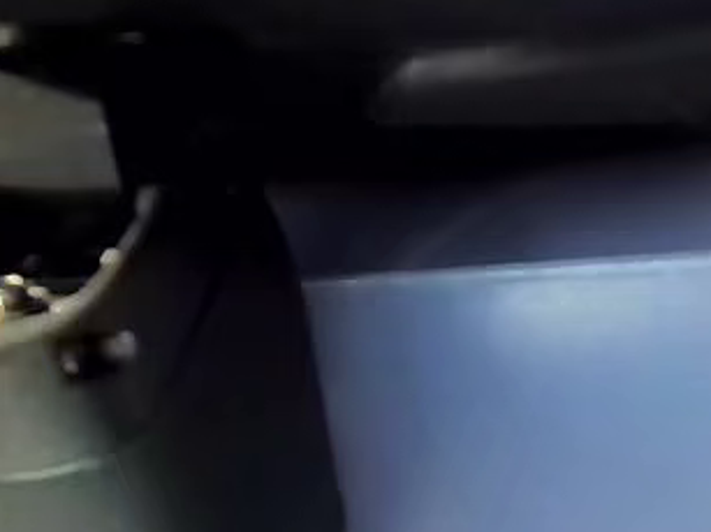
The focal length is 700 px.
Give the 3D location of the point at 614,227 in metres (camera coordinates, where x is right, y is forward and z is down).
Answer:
(0.025, 0.065, -0.004)

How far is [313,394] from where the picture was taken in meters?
0.072

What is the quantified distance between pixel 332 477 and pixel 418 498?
0.047 feet

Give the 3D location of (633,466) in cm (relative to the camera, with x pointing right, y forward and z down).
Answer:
(2.9, 7.0, 2.1)

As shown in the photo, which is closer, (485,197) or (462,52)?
(462,52)

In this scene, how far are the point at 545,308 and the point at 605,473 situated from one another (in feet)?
0.070

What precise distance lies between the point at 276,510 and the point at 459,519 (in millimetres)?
27

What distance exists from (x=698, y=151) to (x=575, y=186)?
13 mm

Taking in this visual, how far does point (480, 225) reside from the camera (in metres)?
0.072

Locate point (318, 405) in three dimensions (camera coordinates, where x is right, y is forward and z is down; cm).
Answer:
(-0.4, 7.3, 1.5)

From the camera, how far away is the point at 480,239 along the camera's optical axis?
0.231ft

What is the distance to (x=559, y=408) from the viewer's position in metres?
0.070

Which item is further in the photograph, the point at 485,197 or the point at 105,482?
the point at 485,197

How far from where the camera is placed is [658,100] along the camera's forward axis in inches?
2.30

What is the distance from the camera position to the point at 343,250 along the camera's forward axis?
0.077 metres

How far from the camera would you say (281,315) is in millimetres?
68

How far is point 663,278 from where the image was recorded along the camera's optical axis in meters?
0.060

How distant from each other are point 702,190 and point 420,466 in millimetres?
43

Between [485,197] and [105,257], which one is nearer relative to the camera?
[105,257]

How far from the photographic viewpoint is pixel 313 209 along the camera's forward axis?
84 millimetres

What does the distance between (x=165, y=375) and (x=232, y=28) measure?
26 mm
